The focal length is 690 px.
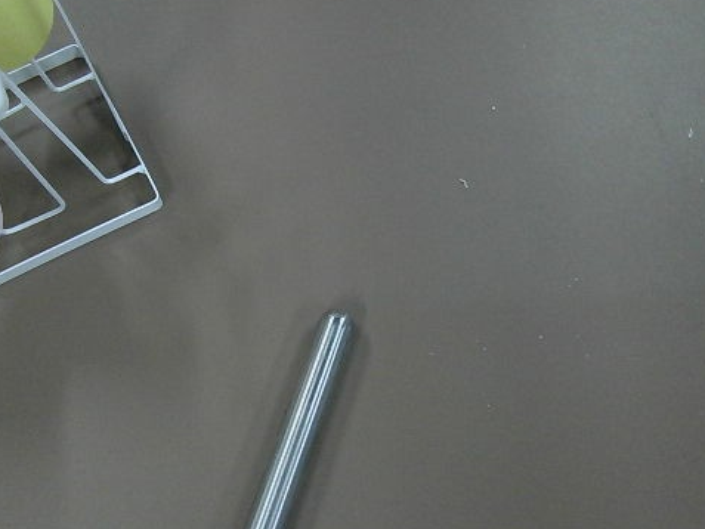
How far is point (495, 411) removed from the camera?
44.7cm

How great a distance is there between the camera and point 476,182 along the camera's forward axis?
49.2 cm

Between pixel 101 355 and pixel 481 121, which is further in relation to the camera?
pixel 481 121

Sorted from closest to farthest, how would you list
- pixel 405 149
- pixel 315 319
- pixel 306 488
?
pixel 306 488 < pixel 315 319 < pixel 405 149

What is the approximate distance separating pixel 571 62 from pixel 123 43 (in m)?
0.330

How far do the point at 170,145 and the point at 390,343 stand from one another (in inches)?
8.03

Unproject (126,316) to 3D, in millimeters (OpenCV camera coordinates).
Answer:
(-147, 34, 439)

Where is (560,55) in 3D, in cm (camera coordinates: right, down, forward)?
(15.6, -15.6, 52.8)

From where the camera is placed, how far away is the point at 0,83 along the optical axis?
307 mm

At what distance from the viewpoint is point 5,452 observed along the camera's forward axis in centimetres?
40.8

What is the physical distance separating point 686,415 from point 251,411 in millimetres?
286

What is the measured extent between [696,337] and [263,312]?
0.294m

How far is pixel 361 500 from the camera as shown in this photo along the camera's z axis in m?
0.423

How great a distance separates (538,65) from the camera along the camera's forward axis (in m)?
0.524

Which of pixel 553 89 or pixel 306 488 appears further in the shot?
pixel 553 89

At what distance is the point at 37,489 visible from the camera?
1.325 feet

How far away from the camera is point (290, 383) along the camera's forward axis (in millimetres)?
438

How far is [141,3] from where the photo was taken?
504 mm

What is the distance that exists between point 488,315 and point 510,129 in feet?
0.460

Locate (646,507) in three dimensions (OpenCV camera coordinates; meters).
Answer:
(0.187, 0.155, 0.440)

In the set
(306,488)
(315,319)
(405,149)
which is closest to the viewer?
(306,488)

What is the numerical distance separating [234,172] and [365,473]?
22.0cm
